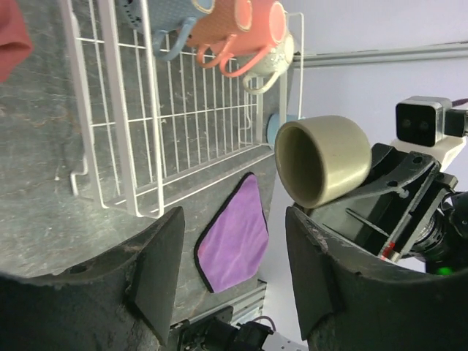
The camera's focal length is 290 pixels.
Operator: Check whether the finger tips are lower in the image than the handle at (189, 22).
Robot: Yes.
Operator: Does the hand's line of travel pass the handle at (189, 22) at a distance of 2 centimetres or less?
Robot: No.
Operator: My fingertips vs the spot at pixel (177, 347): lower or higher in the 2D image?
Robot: In the 2D image, the fingertips appear higher than the spot at pixel (177, 347).
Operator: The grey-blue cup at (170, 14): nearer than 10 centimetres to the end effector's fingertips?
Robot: No.
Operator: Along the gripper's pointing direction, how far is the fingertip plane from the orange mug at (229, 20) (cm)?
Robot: 28.8 centimetres in the pointing direction.
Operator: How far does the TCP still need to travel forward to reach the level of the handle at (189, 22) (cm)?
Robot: Around 23.3 centimetres to go.
